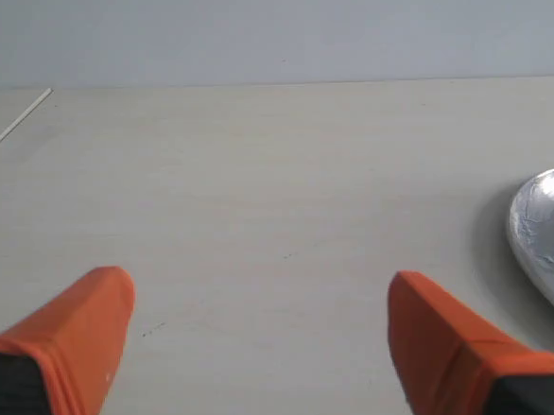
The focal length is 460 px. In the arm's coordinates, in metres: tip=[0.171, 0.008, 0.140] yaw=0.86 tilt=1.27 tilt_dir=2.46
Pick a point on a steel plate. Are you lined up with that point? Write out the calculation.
Steel plate: pixel (542, 231)
Where the gripper would land if lowered vertically: below the picture
Error right in the picture ~ 0.208 m
Error up in the picture ~ 0.191 m
Picture right, in the arm's axes = (cos(yaw), sin(yaw)) = (cos(0.86), sin(0.86)) = (0.652, 0.758)
Picture up, in the arm's axes = (-sin(yaw), cos(yaw)) = (-0.758, 0.652)
Move = error right * picture right + error up * picture up = 0.208 * (0.652, 0.758) + 0.191 * (-0.758, 0.652) = (-0.009, 0.282) m
Goal = tip + move = (0.171, 0.008) + (-0.009, 0.282) = (0.162, 0.290) m
Distance to move = sqrt((-0.009)**2 + 0.282**2) = 0.282 m
Lined up (within 0.02 m)? 0.282 >= 0.02, so no
